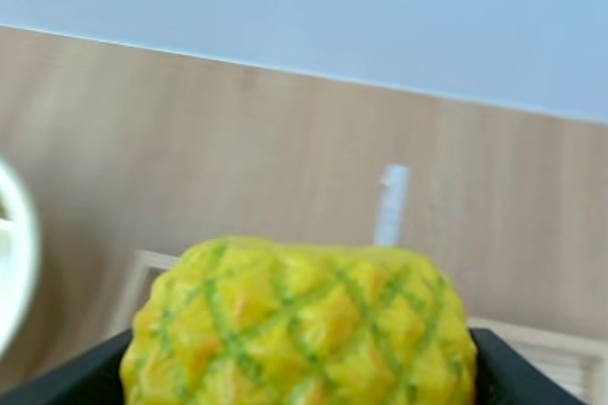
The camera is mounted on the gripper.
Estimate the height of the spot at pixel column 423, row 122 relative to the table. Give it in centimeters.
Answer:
~0.0 cm.
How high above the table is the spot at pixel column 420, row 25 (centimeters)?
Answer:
~8.6 cm.
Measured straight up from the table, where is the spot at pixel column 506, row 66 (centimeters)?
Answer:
~6.7 cm.
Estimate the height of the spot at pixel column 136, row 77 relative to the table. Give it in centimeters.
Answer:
~0.0 cm.
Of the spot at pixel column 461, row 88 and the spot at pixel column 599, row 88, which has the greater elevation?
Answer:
The spot at pixel column 599, row 88.
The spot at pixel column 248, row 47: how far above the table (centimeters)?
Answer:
~3.0 cm.
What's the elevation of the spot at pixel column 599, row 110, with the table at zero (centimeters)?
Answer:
~4.5 cm.
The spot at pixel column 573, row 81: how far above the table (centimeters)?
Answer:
~6.7 cm.
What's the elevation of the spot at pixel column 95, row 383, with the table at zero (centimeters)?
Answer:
~24.1 cm.
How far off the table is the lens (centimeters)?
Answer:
~33.7 cm.
